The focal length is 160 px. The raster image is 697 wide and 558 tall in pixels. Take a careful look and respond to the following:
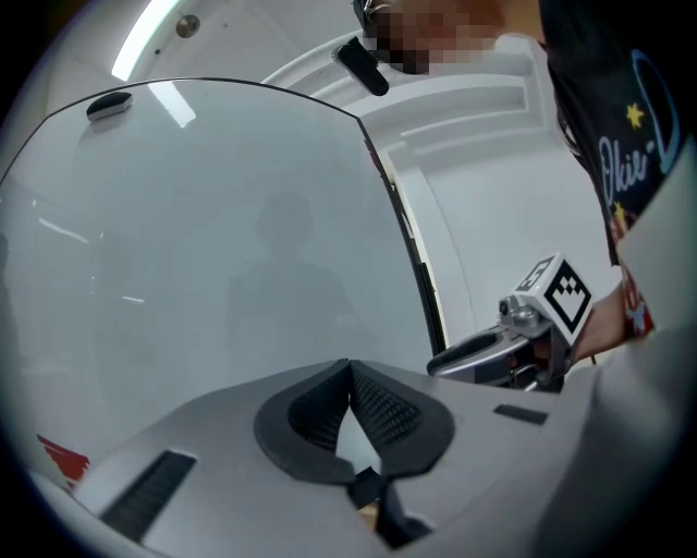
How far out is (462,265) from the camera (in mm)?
545

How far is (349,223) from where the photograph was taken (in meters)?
0.27

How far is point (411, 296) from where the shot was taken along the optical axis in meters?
0.31

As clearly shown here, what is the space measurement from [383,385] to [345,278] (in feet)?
0.58

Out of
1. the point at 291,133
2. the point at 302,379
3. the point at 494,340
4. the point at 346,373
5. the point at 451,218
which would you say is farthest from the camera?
the point at 451,218

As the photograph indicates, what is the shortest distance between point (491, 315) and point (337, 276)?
2.028ft

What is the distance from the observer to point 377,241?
0.981 feet

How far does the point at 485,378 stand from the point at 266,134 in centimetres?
48.0

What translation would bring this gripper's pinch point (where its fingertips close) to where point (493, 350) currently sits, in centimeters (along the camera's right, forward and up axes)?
(13.7, 1.4, -1.9)

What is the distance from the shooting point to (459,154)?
1.936 ft

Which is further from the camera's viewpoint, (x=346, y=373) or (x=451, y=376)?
(x=451, y=376)

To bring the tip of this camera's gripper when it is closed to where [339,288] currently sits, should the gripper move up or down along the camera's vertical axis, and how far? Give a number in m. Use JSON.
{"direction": "up", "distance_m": 0.039}

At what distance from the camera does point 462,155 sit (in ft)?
1.92

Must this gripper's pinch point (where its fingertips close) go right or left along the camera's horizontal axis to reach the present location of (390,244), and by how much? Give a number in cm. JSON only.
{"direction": "right", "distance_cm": 7.6}

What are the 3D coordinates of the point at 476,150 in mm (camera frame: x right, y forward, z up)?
(631, 562, 627)

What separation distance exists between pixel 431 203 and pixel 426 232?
0.13m

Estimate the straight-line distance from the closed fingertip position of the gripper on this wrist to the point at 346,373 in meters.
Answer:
0.02

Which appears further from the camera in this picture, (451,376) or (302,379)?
(451,376)

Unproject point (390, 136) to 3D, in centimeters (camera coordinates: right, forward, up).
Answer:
(22.1, 68.7, 73.8)

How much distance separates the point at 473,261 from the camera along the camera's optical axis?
1.760 ft

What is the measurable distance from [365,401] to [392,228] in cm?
32.2

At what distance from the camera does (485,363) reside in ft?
0.39

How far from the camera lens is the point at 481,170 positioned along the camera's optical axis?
0.55 meters

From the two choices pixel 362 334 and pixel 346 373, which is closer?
pixel 346 373

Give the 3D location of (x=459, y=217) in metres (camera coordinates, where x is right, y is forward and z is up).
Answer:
(0.447, 0.567, 0.245)

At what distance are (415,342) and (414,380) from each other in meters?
0.24

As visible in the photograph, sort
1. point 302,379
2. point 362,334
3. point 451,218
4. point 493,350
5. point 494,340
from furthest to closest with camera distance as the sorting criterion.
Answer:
point 451,218, point 362,334, point 494,340, point 493,350, point 302,379
